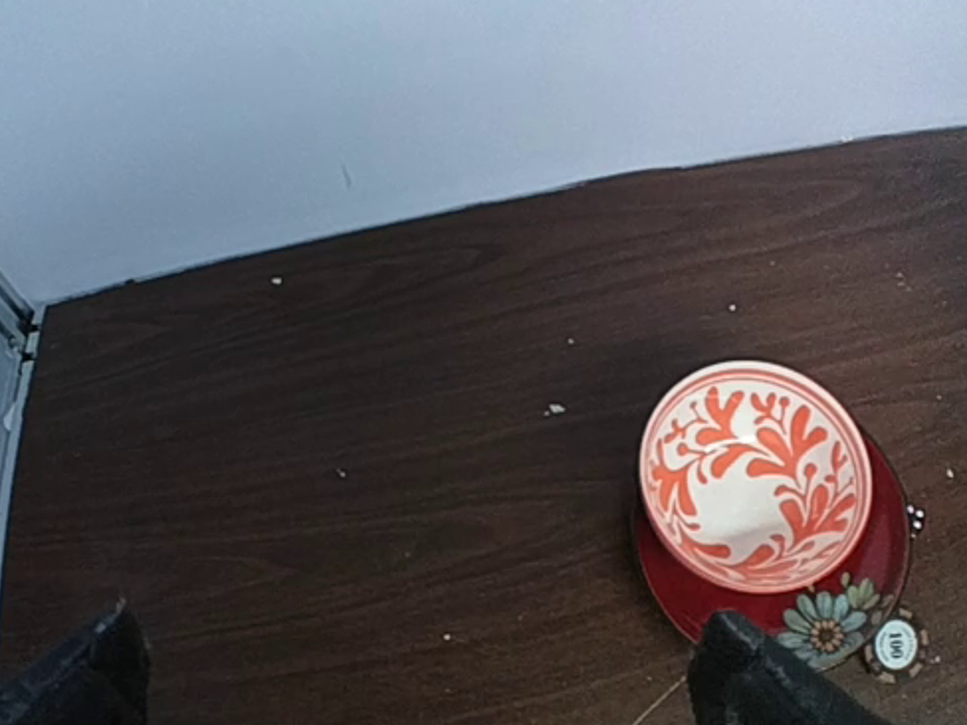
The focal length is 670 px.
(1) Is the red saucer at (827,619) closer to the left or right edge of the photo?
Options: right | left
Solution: right
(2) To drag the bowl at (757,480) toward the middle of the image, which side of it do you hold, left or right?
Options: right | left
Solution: left
